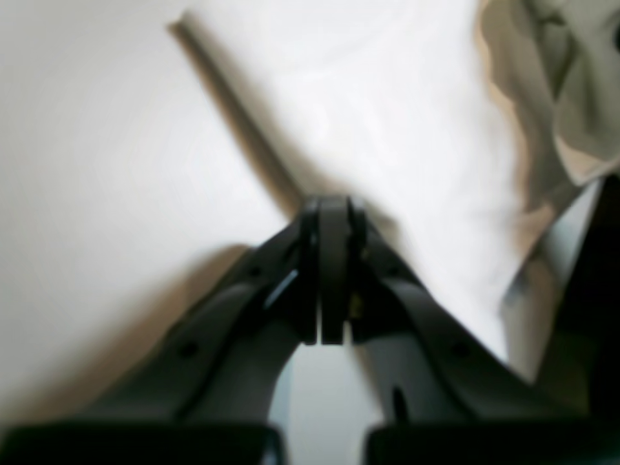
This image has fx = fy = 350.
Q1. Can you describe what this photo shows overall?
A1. A black gripper reaches in from the bottom of the view over a pale, smooth surface. A piece of white cloth lies in front of it, with some grey fabric at the upper right. The picture is blurry, and the area at the right edge is dark.

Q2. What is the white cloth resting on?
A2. The white cloth is on a pale, flat surface that looks like a tabletop.

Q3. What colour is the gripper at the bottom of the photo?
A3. Black

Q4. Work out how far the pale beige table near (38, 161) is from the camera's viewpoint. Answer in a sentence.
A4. Relative to the camera, the pale beige table near (38, 161) sits at a depth of 105 millimetres.

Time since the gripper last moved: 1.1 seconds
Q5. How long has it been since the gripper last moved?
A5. It has been 1.1 seconds since the gripper last moved.

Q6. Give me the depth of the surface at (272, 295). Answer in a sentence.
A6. The distance between the lens and the surface at (272, 295) is 81 millimetres.

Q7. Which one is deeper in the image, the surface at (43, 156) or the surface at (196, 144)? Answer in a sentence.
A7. Of the surface at (196, 144) and the surface at (43, 156), the more remote from the camera is the surface at (196, 144).

